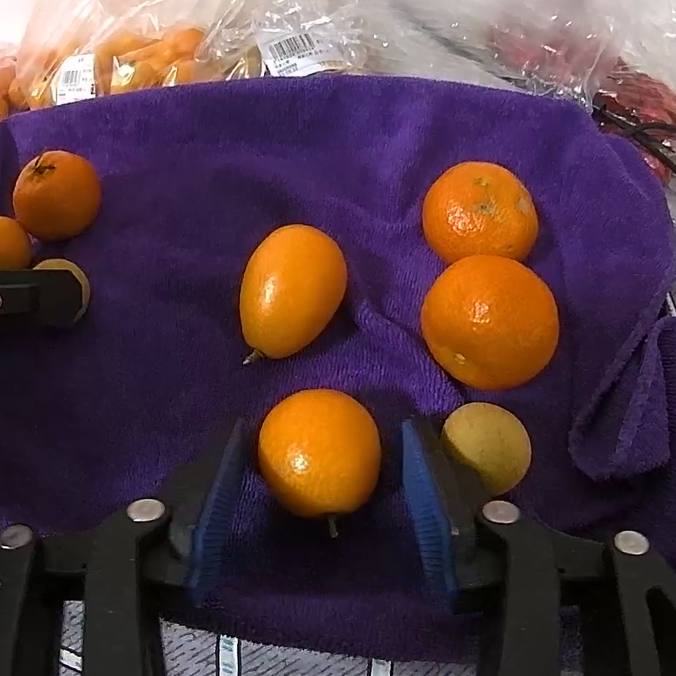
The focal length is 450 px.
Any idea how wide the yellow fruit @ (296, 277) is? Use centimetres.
3.0 cm.
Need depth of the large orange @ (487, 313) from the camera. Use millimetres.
112 mm.
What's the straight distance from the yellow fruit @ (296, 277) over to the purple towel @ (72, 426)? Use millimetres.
93 mm.
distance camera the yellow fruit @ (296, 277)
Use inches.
5.1 in.
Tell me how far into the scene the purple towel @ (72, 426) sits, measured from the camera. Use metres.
0.134 m.
